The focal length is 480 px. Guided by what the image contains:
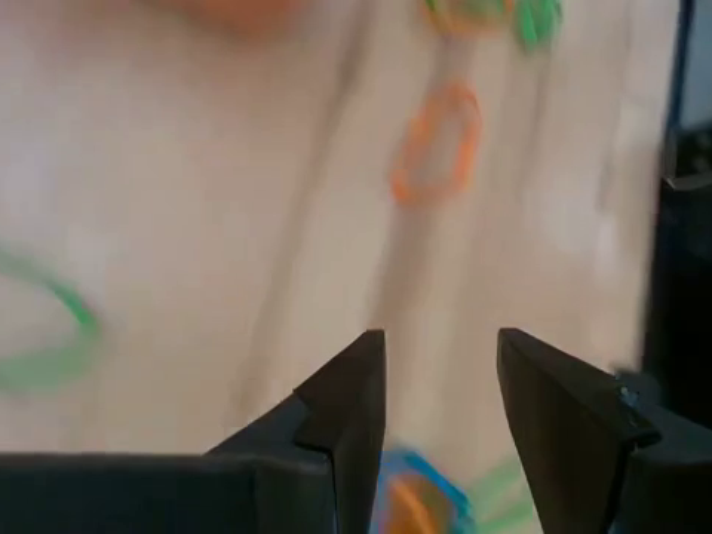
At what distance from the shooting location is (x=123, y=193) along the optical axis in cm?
19.7

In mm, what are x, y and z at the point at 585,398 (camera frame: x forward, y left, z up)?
(68, -34, -19)

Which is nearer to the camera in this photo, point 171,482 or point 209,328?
point 171,482

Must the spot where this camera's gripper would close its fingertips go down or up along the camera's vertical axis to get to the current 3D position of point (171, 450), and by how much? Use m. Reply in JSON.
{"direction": "down", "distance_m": 0.052}

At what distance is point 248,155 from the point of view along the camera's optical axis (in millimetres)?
216

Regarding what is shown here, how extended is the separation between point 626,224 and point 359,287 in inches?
7.60

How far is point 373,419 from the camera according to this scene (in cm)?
9.3

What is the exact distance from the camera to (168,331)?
19.7cm

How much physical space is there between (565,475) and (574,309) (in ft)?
0.750

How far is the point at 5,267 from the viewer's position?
0.591 feet

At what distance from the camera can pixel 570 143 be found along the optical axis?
0.289m

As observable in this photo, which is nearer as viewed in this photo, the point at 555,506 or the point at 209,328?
the point at 555,506

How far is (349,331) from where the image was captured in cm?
22.4

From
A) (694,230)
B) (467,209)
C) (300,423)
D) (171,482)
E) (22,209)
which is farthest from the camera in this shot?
(694,230)

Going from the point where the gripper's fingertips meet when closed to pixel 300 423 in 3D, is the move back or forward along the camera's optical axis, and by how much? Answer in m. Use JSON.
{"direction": "back", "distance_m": 0.044}

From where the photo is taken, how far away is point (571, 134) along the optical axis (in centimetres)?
29.0

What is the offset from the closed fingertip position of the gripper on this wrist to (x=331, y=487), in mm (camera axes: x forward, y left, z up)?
(-45, 22, -9)

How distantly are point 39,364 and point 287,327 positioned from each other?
0.090m

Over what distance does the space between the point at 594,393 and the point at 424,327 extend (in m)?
0.170

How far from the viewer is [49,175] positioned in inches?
7.41

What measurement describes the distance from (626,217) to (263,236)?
0.771ft

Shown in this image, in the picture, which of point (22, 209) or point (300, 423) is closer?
point (300, 423)

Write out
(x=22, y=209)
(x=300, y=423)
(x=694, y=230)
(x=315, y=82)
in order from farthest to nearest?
(x=694, y=230)
(x=315, y=82)
(x=22, y=209)
(x=300, y=423)

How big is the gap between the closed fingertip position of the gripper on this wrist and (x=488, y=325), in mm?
154

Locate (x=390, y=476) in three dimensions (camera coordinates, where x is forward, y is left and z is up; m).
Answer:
(0.222, -0.016, -0.098)

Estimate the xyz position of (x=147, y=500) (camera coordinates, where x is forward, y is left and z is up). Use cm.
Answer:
(3.6, 1.5, -1.7)

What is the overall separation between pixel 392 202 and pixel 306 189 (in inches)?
1.72
